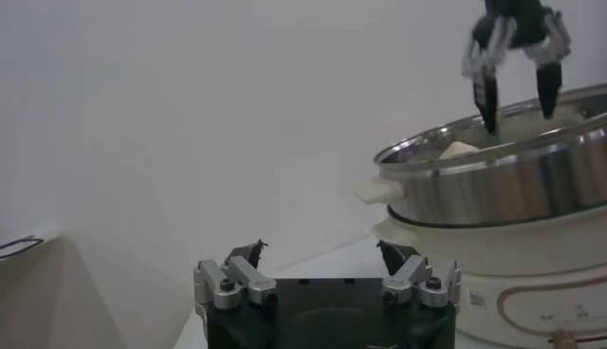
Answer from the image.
> Please compare the point at 495,143 and the point at 123,131 and say which is nearer to the camera. Return JSON.
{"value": "point at 495,143"}
> Tell me the distance between the camera and the point at 174,308. I need it in inches. Return JSON.
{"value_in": 27.3}
> How much distance lies between the point at 24,77 and the point at 123,131, point to point, in inches? Return JSON.
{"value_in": 7.5}
> camera to the point at 204,235 distance pls
I need it in inches. Return JSON.
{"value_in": 26.9}
> Using depth, how far is the point at 174,308 from the point at 204,235, in inches? Return JSON.
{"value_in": 7.1}
